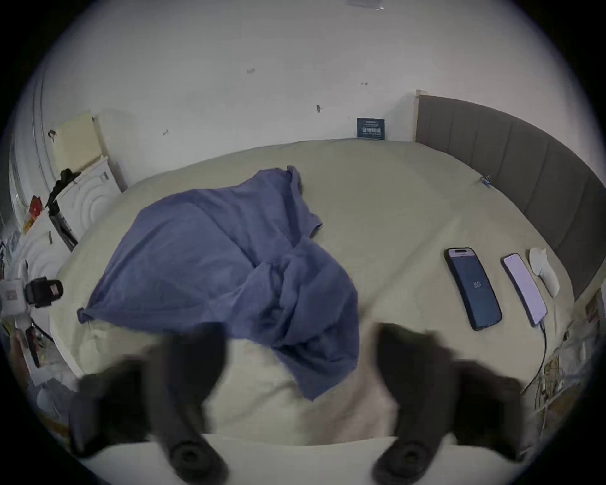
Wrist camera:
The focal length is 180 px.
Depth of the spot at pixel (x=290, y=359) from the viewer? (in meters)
0.157 m.
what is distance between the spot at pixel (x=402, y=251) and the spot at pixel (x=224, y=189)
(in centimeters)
42.3 cm.
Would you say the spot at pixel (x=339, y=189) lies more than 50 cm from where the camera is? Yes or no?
No.
